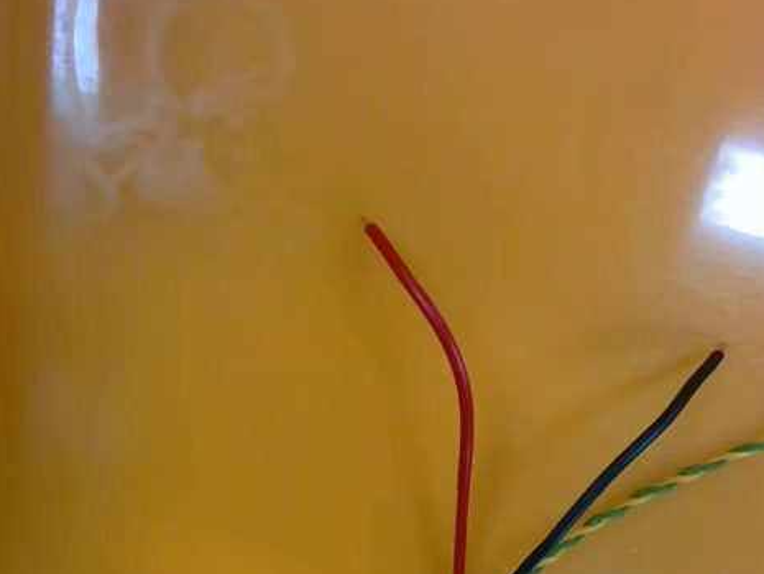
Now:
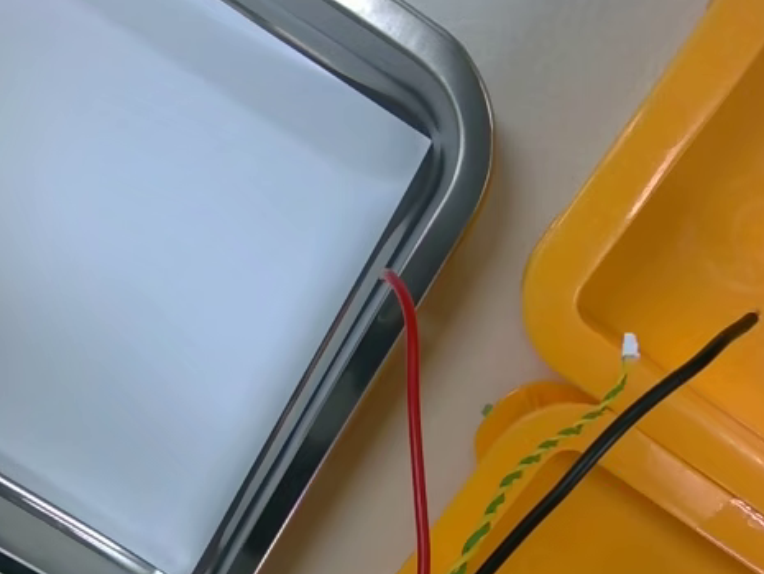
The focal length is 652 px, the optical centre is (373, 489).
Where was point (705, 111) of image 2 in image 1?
out of view
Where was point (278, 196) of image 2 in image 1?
out of view
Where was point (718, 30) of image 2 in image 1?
out of view
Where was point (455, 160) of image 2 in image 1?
out of view
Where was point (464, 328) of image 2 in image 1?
out of view
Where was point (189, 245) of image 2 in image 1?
out of view
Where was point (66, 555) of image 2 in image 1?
out of view
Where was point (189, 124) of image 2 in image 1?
out of view
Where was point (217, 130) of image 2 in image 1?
out of view
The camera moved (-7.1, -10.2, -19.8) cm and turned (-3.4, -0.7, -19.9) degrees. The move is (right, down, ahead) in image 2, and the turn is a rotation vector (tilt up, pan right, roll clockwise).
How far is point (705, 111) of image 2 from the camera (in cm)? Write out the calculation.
In image 1: out of view, so can't triangulate
Estimated depth ≈ 16.1 cm
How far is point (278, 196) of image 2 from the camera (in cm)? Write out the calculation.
In image 1: out of view, so can't triangulate
Estimated depth ≈ 23.8 cm
